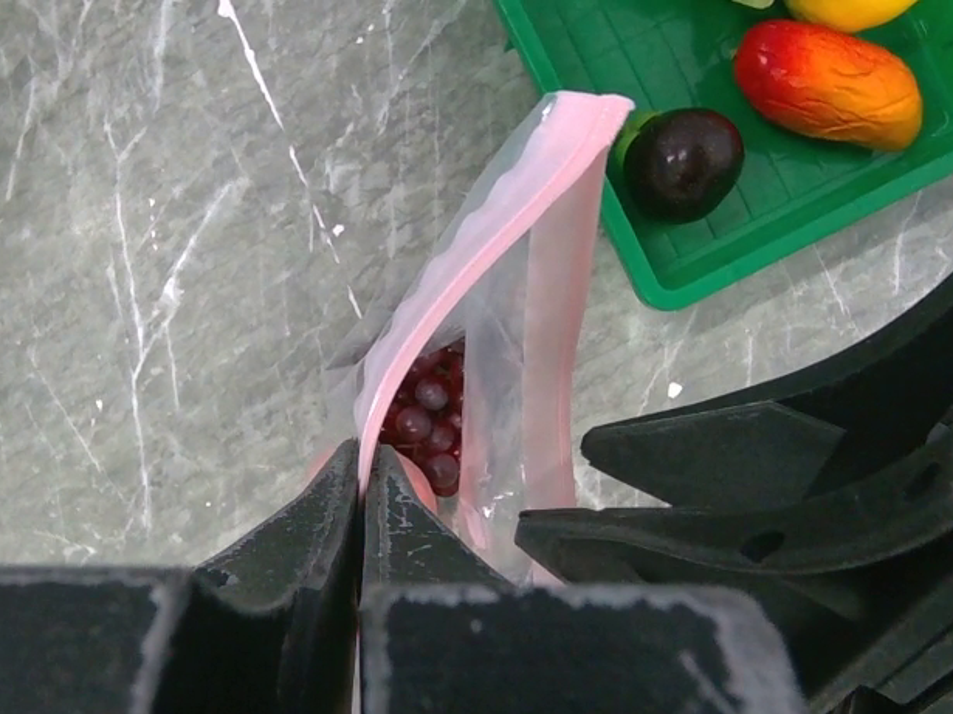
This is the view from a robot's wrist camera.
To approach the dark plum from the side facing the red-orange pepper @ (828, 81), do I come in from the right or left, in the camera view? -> Right
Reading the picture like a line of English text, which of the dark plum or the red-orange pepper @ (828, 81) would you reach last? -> The red-orange pepper
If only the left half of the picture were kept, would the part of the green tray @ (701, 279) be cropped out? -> Yes
